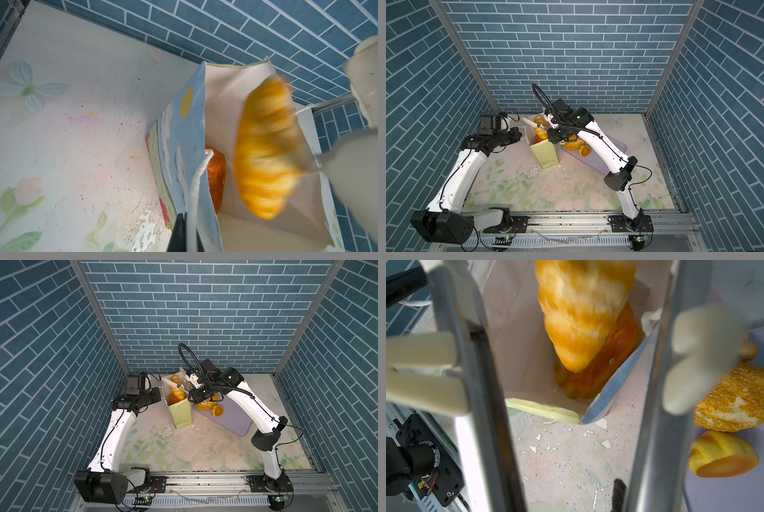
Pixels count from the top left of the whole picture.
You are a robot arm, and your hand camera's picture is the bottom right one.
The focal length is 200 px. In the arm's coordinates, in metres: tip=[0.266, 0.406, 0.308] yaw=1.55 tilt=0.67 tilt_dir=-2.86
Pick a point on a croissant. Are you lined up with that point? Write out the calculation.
Croissant: pixel (586, 279)
Where the gripper would land, going straight down: (599, 430)
Gap right in the picture ~ 0.011 m, after correcting for the viewing angle (in raw pixels, the point is left of the landing spot)
Gap up in the picture ~ 0.116 m
Picture right, in the arm's axes = (cos(yaw), sin(yaw)) = (cos(1.55), sin(1.55)) = (0.021, 1.000)
Picture up, in the arm's axes = (-sin(yaw), cos(yaw)) = (-1.000, 0.021)
Move = gap right * picture right + gap up * picture up = 0.011 * (0.021, 1.000) + 0.116 * (-1.000, 0.021) = (-0.116, 0.013) m
New position = tip + move = (0.266, 0.406) + (-0.116, 0.013) = (0.150, 0.419) m
Length of the move = sqrt((-0.116)**2 + 0.013**2) = 0.117 m
Lined up (within 0.02 m)? 0.117 >= 0.02, so no
